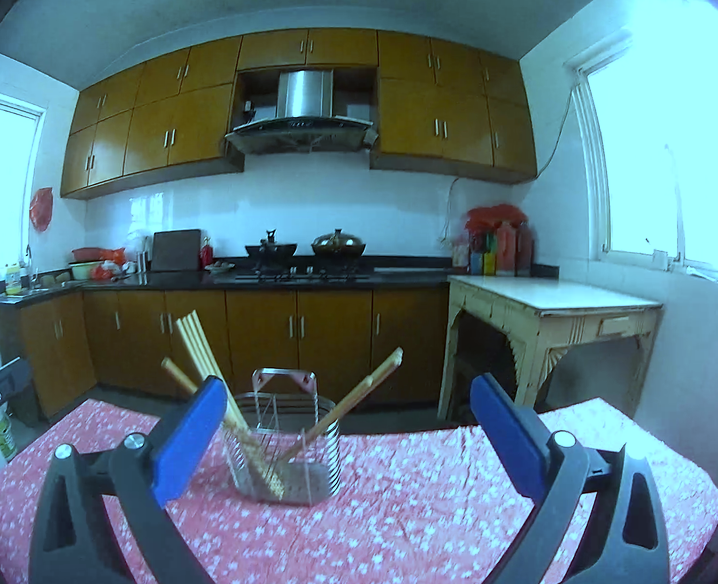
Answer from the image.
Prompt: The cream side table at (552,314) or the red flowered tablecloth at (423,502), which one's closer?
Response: The red flowered tablecloth.

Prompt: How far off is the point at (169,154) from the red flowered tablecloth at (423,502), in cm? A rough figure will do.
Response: Roughly 200 cm.

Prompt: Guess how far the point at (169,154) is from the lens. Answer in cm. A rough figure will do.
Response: Roughly 140 cm.

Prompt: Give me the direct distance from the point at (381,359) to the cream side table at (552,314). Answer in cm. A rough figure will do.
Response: Roughly 96 cm.

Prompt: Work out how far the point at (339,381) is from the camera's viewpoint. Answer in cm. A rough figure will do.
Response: Roughly 151 cm.

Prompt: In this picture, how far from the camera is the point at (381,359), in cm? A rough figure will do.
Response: Roughly 150 cm.

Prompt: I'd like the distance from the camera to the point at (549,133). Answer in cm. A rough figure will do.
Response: Roughly 141 cm.

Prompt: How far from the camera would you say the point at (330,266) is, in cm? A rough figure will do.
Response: Roughly 167 cm.

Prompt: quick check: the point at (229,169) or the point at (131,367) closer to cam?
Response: The point at (131,367).

